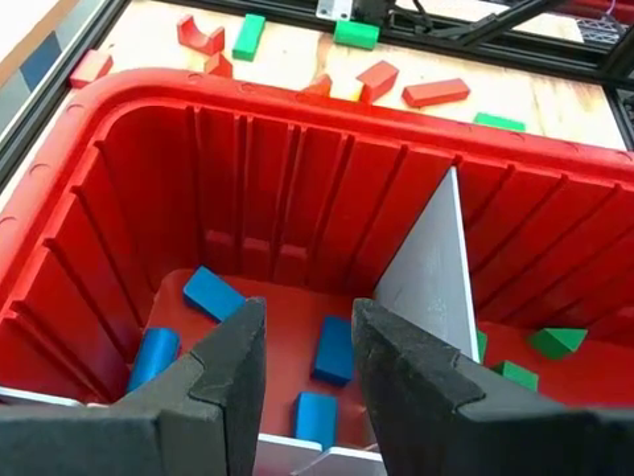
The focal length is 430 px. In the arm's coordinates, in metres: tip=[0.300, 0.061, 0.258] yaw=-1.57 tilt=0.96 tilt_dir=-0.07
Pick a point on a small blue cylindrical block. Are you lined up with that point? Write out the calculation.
Small blue cylindrical block: pixel (159, 344)
Spot straight below the gripper: (253, 460)
Offset right in the picture ≈ -0.077 m
Offset up in the picture ≈ 0.077 m
Picture right, in the arm's axes = (cos(yaw), sin(yaw)) = (cos(-1.57), sin(-1.57)) = (0.001, -1.000)
Picture up, in the arm's axes = (-sin(yaw), cos(yaw)) = (1.000, 0.001)
Move = offset right × picture right + offset up × picture up = -0.077 × (0.001, -1.000) + 0.077 × (1.000, 0.001) = (0.077, 0.077) m
New position = tip + move = (0.300, 0.061) + (0.077, 0.077) = (0.377, 0.138) m
Length of the move = √(0.077² + 0.077²) = 0.109 m
Lined up (within 0.02 m)? 0.109 ≥ 0.02, so no
